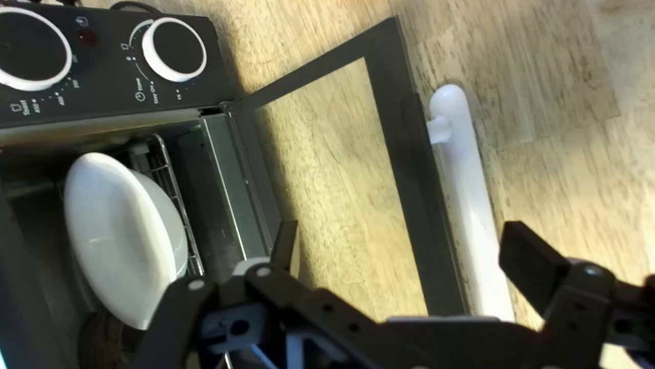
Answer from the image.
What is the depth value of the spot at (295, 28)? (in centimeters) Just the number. 29.2
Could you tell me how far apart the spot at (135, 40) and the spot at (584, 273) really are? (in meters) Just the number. 0.291
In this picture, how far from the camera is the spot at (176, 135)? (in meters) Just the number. 0.351
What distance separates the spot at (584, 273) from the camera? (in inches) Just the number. 4.5
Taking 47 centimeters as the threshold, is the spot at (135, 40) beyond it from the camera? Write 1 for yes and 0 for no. 0
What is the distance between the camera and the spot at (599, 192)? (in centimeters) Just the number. 20.7
